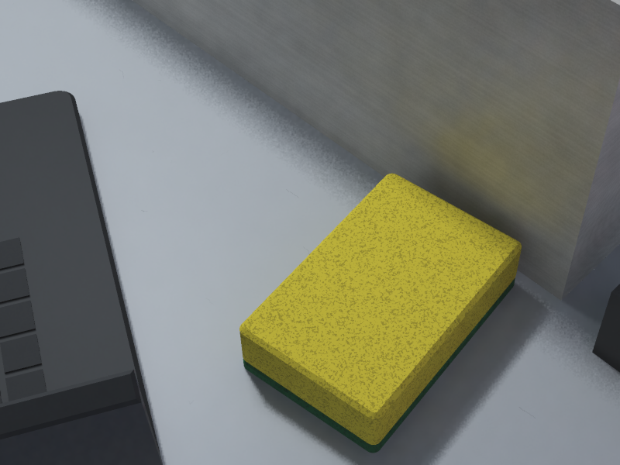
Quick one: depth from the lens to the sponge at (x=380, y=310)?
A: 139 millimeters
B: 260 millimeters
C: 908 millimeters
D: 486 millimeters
D
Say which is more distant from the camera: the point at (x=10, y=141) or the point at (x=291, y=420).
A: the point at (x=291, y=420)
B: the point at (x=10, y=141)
B
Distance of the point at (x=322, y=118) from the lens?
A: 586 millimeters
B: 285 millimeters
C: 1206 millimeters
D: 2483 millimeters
A
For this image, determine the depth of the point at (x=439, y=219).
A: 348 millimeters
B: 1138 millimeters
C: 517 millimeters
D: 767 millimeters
C
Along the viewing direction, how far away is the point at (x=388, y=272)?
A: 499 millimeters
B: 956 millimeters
A
